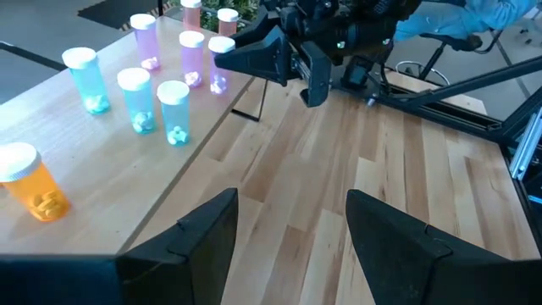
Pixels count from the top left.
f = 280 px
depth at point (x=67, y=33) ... 2.061m.
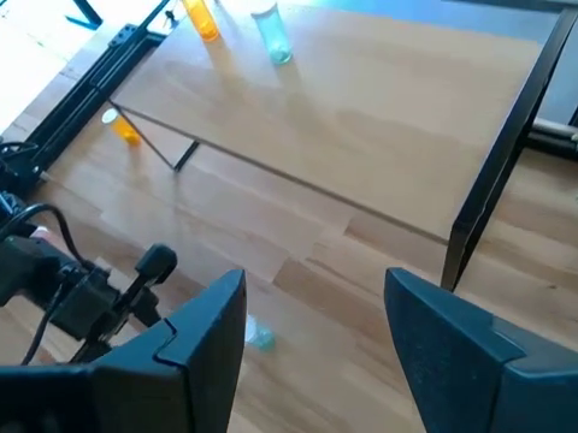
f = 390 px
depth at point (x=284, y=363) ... 0.412m.
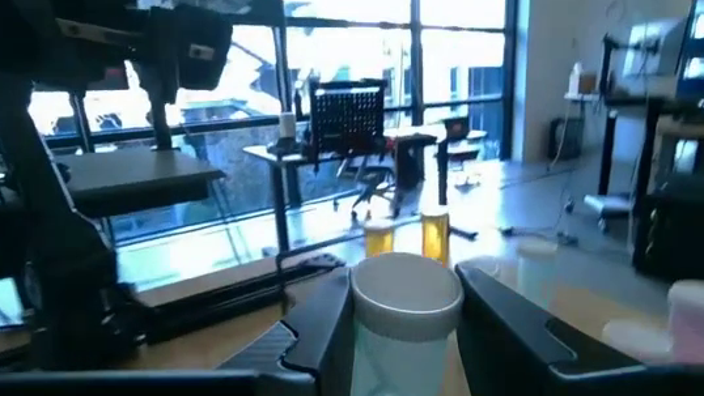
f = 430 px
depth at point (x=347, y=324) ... 0.083m.
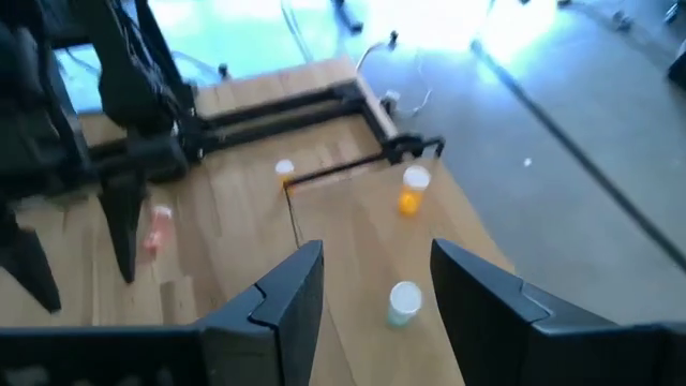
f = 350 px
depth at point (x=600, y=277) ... 1.393m.
